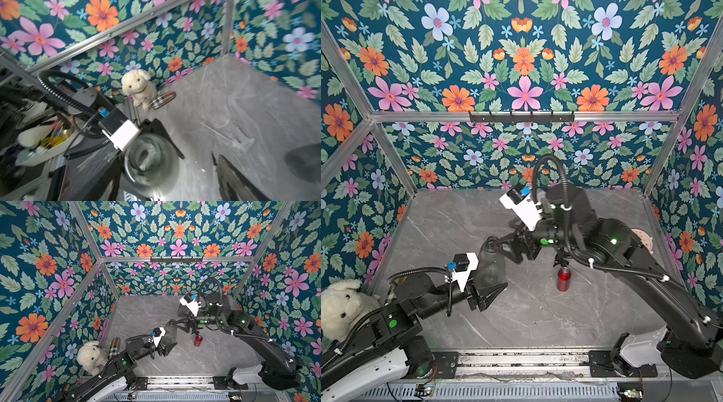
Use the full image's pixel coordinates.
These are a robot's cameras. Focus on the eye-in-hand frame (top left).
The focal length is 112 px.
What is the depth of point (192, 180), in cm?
42.1
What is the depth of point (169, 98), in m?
0.66
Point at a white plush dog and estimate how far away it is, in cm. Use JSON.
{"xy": [139, 87], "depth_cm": 57.2}
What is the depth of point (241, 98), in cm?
55.7
